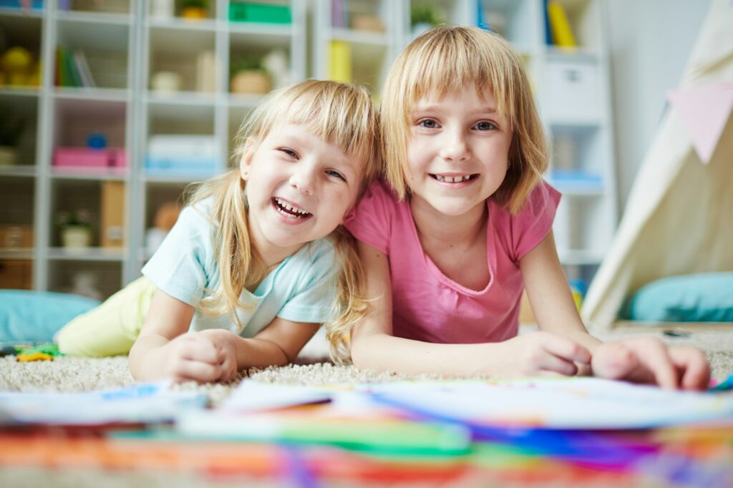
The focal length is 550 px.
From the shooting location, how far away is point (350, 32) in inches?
99.6

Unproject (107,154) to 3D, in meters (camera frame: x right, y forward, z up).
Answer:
(-1.12, 2.38, 0.39)

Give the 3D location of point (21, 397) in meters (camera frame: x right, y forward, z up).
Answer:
(-0.28, 0.45, -0.13)

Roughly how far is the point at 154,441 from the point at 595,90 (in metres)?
2.83

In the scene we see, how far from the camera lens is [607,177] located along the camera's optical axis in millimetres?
2693

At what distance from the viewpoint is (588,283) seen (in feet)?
9.31

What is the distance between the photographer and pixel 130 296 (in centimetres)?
109

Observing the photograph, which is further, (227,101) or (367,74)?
(367,74)

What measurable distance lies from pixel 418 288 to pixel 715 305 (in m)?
1.17

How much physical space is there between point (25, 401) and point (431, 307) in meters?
0.60

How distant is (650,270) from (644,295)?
0.12 meters

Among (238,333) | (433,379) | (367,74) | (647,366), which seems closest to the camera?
(647,366)

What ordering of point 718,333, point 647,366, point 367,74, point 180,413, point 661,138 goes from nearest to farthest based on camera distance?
point 180,413
point 647,366
point 718,333
point 661,138
point 367,74

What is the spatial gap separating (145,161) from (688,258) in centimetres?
214

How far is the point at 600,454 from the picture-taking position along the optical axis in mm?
316

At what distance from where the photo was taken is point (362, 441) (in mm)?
329

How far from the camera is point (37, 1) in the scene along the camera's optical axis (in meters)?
2.35

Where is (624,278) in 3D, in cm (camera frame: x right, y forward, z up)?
(81, 172, -11)

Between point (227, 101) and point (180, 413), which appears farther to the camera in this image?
point (227, 101)

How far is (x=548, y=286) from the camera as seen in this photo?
0.83m

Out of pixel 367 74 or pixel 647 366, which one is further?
pixel 367 74

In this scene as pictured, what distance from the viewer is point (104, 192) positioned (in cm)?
236

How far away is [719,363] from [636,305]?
1.01 meters
